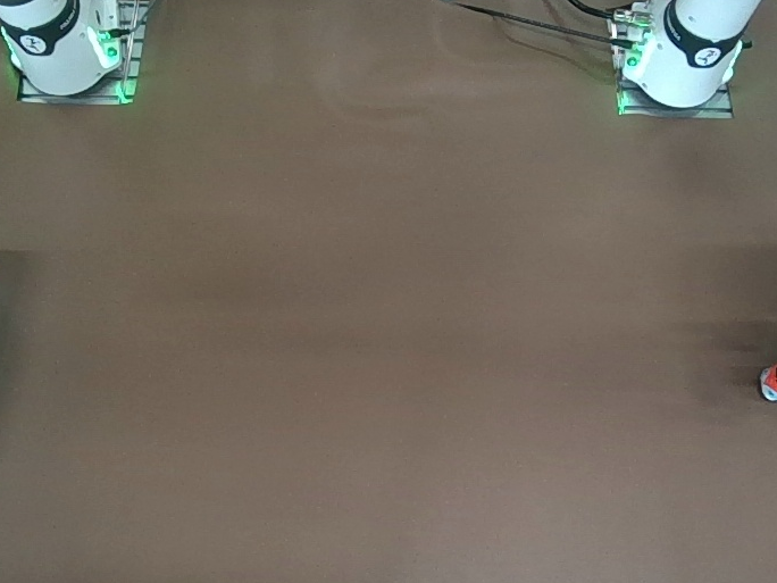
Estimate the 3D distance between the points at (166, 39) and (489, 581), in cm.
104.0
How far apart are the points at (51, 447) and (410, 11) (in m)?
0.92
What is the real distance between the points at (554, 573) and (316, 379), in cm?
43.1
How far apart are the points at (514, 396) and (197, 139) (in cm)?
66.4
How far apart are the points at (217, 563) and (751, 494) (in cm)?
75.1
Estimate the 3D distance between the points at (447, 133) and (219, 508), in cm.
69.8
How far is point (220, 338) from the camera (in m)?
1.12
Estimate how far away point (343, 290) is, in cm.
114.3
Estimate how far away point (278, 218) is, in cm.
118.3
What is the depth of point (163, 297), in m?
1.14
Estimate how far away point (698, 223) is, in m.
1.18
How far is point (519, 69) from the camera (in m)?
1.25
